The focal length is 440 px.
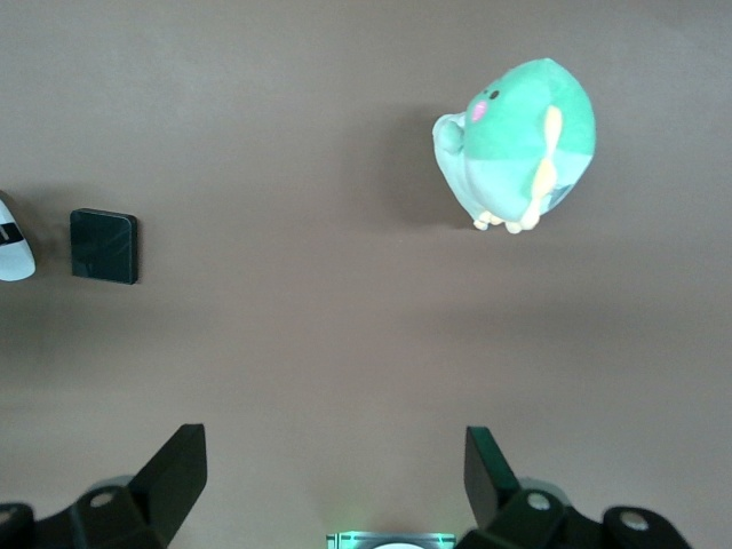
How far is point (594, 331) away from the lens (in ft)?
1.85

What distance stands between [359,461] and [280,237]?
0.33 meters

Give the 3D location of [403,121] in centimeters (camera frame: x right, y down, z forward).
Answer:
(3.9, -17.4, 49.7)

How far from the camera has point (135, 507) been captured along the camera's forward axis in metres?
0.11

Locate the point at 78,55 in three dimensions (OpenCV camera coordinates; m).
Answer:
(-0.317, -0.241, 0.479)

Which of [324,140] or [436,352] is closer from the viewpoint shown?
[324,140]

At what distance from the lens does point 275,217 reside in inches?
20.78

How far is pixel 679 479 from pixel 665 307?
0.889 ft

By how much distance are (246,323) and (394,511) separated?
355 mm

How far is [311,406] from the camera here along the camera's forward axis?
59.8 centimetres

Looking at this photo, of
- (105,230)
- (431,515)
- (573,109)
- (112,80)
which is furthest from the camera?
(431,515)

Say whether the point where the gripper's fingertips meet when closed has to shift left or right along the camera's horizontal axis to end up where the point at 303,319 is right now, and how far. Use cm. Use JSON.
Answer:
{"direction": "left", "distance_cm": 7.2}

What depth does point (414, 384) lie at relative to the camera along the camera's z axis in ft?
1.93

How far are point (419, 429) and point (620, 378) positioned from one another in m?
0.28

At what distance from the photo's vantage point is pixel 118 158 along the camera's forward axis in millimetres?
509

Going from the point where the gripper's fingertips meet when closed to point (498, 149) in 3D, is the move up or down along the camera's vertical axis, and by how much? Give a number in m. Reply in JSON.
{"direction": "up", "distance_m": 0.159}

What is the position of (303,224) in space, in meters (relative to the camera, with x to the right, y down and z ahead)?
(-0.078, -0.062, 0.530)

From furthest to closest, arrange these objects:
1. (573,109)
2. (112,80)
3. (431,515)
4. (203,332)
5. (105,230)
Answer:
(431,515), (203,332), (105,230), (112,80), (573,109)

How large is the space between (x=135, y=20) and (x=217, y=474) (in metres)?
0.58

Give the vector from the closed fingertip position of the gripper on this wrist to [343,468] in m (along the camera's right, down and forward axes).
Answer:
(-0.025, 0.213, 0.462)

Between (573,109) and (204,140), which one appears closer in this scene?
(573,109)

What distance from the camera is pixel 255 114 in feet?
1.63

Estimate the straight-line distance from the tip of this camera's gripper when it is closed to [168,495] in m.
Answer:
0.06

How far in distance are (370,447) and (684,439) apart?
0.44 m

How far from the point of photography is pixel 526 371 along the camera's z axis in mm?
581

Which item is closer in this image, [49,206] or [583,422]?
[49,206]

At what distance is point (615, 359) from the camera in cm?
57.5
